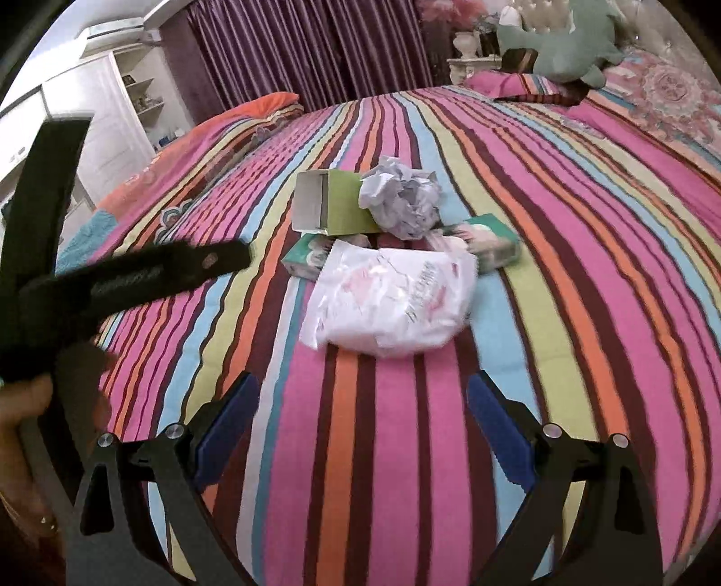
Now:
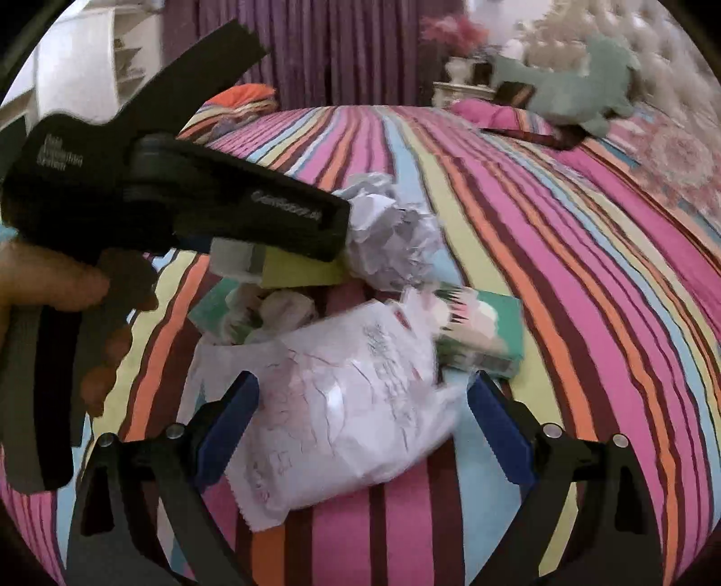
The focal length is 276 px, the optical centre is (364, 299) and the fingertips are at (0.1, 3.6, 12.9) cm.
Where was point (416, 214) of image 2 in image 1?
[415, 182]
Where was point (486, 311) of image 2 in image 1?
[482, 227]
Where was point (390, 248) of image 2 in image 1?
[397, 207]
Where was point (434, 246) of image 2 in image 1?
[431, 201]
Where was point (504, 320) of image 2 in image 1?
[496, 229]
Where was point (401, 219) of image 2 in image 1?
[403, 187]
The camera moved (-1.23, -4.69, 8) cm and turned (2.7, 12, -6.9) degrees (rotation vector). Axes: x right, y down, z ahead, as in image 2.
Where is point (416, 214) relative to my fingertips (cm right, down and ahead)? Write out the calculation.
Same point in image 1: (415, 182)
Lens distortion: too large to triangulate
Depth by eye ≈ 15.1 cm
Right of the camera ≈ 3.0 cm
Down from the camera ≈ -4.9 cm
Offset = (right, down, depth) − fingertips = (3.0, -4.9, 15.1) − (0.1, 3.6, 12.9) = (2.9, -8.5, 2.2) cm
Between the fingers? no
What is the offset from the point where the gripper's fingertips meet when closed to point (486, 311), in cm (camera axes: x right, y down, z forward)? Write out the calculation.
Same point in image 1: (482, 227)
Lens distortion: too large to triangulate
Depth by eye ≈ 14.1 cm
Right of the camera ≈ 6.7 cm
Down from the camera ≈ 0.7 cm
Offset = (right, down, depth) − fingertips = (6.7, 0.7, 14.1) − (0.1, 3.6, 12.9) = (6.6, -2.9, 1.2) cm
Between the fingers? no
